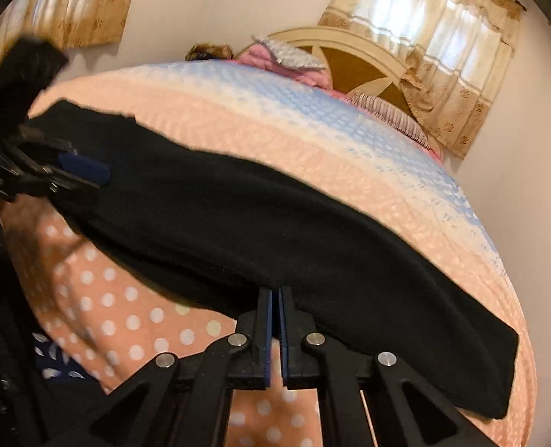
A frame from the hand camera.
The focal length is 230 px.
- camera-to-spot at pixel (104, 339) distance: 4.3 inches
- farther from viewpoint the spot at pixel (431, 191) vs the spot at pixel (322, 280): the spot at pixel (431, 191)
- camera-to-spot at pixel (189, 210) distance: 7.0 inches
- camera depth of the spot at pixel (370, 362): 2.6 inches
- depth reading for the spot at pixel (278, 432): 4.2 inches
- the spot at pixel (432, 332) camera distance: 6.2 inches
